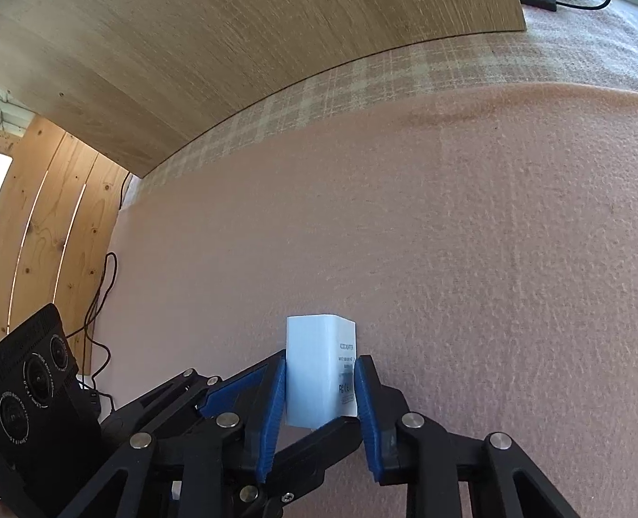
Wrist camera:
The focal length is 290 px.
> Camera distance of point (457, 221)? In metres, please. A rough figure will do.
0.12 metres.
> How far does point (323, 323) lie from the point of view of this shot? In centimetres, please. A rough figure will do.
11 centimetres.
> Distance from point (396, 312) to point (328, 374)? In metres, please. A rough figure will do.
0.04 metres.
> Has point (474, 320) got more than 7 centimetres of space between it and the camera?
Yes.
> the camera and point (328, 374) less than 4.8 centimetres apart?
No.
